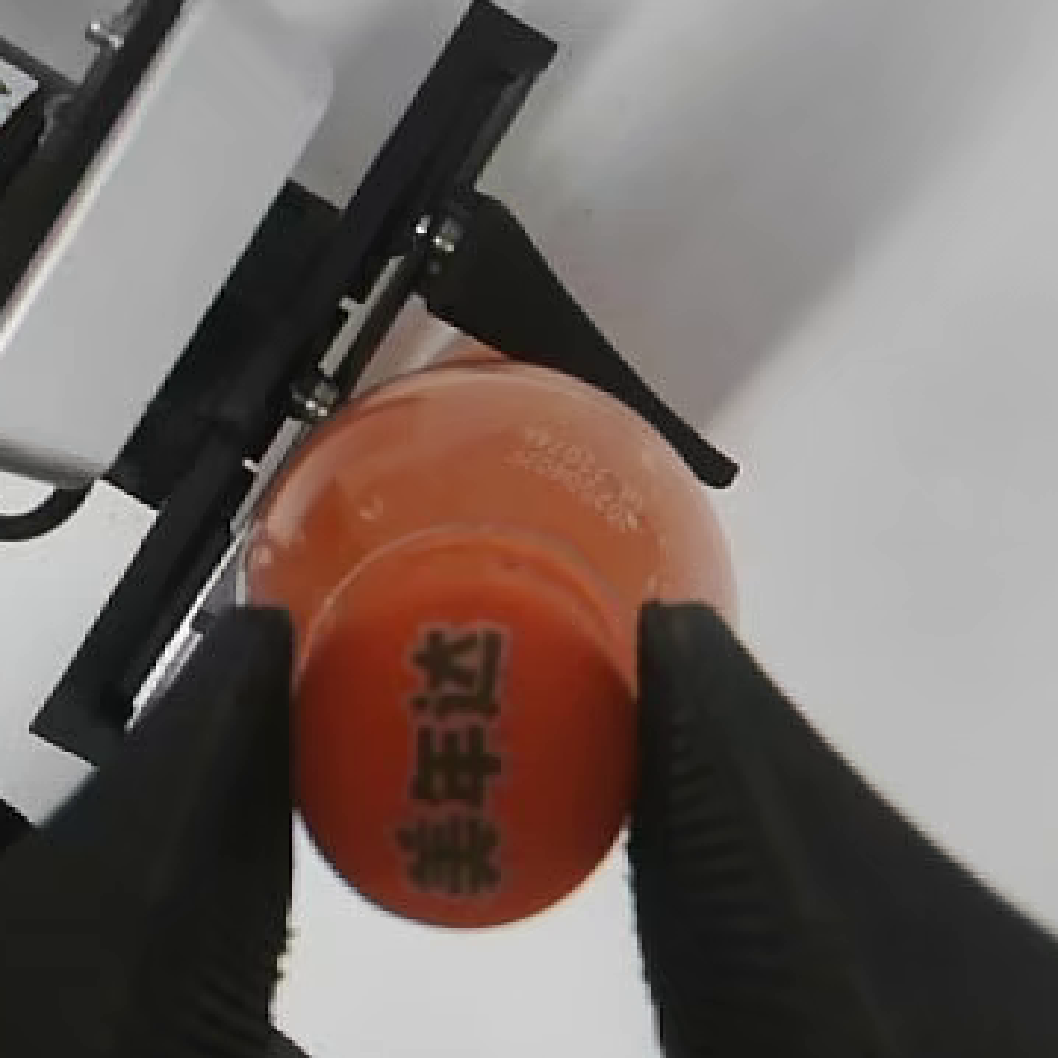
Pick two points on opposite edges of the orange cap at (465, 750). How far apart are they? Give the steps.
Physical span ≈ 3.0 cm
Endpoints: (465, 534), (465, 926)
Apparent span = 926 − 534 = 392 px
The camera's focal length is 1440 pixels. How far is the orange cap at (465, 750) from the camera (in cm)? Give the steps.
Distance = focal length × physical span ÷ apparent span = 1440 × 3.0 ÷ 392 = 11.0 cm
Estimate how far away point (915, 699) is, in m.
0.352
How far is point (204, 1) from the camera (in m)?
0.185
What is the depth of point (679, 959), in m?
0.100
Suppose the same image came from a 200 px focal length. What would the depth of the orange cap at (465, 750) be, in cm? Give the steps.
Distance = focal length × physical span ÷ apparent span = 200 × 3.0 ÷ 392 = 1.5 cm
